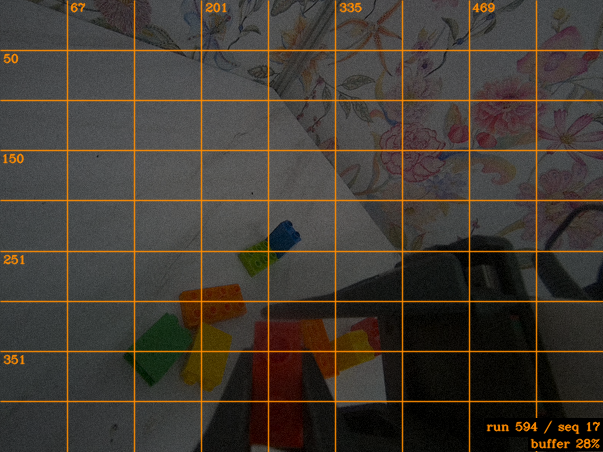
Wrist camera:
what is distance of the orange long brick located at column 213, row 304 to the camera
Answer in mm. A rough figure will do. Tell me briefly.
It's roughly 242 mm from the lens.
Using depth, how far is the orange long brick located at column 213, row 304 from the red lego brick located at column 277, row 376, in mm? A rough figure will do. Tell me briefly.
I'd say 186 mm.
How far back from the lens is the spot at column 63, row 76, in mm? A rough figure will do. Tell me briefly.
Maybe 279 mm.
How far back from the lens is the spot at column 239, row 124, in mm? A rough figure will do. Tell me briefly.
Looks like 498 mm.
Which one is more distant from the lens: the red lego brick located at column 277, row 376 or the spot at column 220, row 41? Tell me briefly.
The spot at column 220, row 41 is farther.
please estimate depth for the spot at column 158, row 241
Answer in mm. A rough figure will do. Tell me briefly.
It's about 248 mm away.
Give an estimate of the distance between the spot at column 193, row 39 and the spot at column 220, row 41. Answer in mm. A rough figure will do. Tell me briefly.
Around 68 mm, point to point.
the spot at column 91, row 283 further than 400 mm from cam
No
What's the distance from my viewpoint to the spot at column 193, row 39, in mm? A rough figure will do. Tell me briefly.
Looks like 537 mm.
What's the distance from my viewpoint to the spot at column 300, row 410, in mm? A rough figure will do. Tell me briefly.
I'd estimate 69 mm.
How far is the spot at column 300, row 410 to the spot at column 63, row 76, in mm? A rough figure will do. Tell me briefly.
I'd say 421 mm.
